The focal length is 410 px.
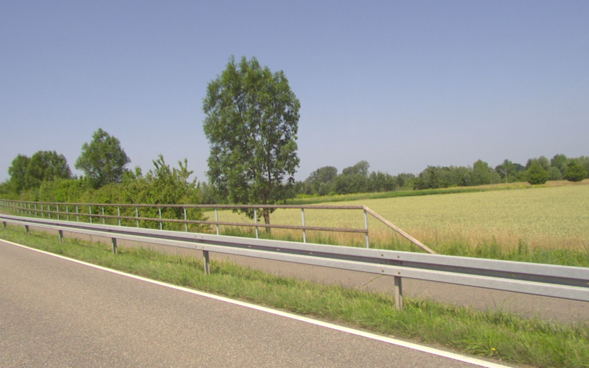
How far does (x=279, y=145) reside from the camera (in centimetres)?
1452

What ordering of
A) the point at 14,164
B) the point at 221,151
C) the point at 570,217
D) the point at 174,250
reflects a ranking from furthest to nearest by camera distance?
the point at 14,164
the point at 570,217
the point at 221,151
the point at 174,250

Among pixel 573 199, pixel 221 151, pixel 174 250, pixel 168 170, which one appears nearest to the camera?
pixel 174 250

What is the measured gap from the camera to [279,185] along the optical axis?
15.8m

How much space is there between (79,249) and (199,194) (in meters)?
11.3

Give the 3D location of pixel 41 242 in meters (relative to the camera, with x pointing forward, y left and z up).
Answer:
(12.24, 7.67, -1.72)

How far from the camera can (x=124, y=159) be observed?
2594 cm

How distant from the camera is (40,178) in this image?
35475 mm

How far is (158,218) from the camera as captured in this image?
16579 mm

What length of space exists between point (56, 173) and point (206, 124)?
91.2 feet

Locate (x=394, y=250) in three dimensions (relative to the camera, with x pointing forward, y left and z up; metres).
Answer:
(9.76, -2.40, -1.55)

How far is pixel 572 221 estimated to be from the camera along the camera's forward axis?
19.5m

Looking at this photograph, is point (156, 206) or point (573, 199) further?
point (573, 199)

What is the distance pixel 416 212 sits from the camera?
30.8 meters

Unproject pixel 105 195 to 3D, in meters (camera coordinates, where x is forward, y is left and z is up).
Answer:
(22.96, 10.67, -0.62)

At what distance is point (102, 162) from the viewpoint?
2502cm

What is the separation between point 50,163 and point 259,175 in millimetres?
30733

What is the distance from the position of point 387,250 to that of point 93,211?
799 inches

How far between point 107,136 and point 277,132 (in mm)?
15678

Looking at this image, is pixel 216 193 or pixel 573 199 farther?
pixel 573 199

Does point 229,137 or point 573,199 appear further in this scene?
point 573,199

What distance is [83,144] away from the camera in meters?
25.0

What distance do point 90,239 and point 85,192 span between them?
53.9 ft
